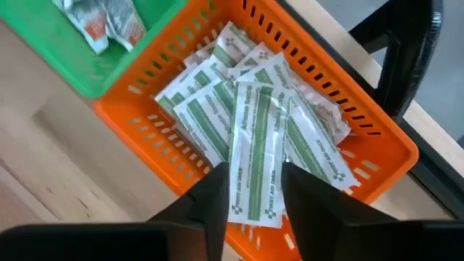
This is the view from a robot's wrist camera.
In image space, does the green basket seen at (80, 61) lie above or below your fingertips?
above
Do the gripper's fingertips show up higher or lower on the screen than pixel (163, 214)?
higher
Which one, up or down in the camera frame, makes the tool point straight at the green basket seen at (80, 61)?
up
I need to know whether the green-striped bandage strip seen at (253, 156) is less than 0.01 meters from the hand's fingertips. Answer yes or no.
no
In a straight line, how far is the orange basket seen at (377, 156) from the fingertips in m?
0.081 meters
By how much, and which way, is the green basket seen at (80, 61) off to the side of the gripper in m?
0.108 meters left
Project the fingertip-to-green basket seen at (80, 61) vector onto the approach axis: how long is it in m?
0.055 meters
